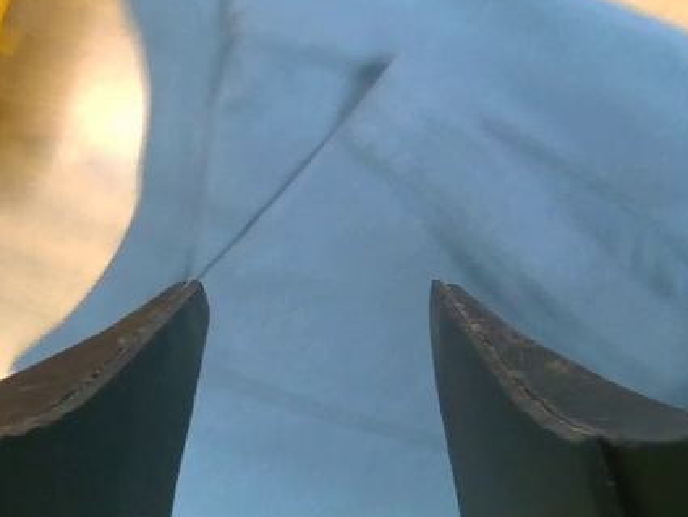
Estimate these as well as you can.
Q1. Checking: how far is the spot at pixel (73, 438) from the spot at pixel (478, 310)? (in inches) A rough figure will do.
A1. I get 3in.

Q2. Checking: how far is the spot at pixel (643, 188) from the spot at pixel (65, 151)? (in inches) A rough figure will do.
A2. I get 9in.

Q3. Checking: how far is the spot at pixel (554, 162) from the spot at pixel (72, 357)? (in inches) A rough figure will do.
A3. I get 9in.

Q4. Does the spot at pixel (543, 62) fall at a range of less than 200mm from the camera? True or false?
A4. False

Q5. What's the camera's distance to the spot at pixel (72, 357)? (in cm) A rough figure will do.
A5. Its depth is about 10cm.

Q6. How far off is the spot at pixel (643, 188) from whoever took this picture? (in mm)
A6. It's roughly 269mm from the lens.

